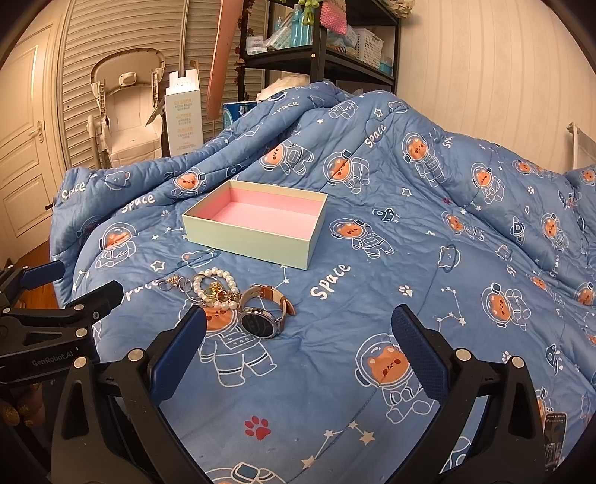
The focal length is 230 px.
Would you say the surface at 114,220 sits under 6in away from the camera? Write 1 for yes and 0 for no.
0

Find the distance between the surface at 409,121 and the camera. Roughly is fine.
Looks like 44cm.

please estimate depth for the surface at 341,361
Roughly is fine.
20cm or so.

